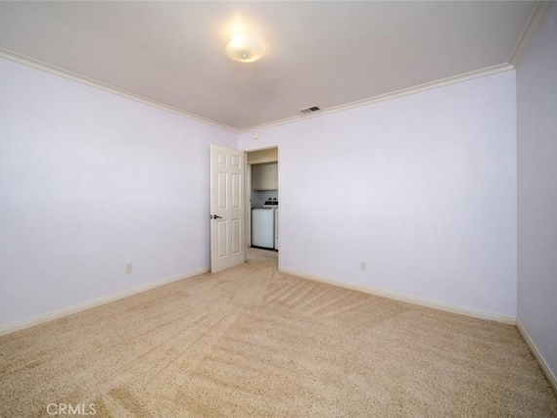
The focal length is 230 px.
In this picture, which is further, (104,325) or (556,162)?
(104,325)

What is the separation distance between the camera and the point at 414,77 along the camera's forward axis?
98.1 inches

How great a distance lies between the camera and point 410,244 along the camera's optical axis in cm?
279

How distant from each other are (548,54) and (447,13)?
71 cm

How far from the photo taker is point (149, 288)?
9.57ft

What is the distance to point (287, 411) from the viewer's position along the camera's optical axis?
1.30 m

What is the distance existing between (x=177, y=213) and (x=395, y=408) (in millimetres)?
3089

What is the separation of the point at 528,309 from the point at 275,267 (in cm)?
290

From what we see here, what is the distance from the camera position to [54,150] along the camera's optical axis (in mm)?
2148

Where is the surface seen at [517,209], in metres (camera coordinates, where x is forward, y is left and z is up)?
(2.26, -2.18, 0.00)

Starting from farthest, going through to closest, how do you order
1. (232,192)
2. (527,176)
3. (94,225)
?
(232,192), (94,225), (527,176)

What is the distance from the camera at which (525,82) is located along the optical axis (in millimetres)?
2069

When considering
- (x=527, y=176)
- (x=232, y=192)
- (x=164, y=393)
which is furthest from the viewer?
(x=232, y=192)

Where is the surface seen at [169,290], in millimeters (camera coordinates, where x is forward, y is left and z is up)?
(2936, 1431, -1060)

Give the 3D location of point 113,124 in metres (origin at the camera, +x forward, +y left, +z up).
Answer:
(2.59, 1.94, 0.99)

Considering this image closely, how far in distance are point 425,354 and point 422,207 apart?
4.97 ft

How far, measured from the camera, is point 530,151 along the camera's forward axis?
1987 mm

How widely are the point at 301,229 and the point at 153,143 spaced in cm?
244

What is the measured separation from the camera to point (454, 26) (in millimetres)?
1788

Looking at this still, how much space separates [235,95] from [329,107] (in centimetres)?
130

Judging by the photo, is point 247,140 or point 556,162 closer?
point 556,162

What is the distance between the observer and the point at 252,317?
7.59 ft

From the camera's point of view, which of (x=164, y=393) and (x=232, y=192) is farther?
(x=232, y=192)
